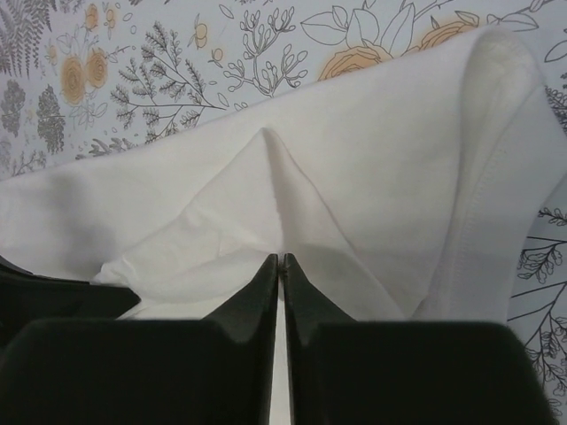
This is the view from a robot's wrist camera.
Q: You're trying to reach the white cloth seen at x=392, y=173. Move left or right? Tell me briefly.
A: Right, no doubt.
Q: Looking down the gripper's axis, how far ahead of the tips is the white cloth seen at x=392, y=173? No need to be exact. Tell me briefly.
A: Around 28 millimetres forward.
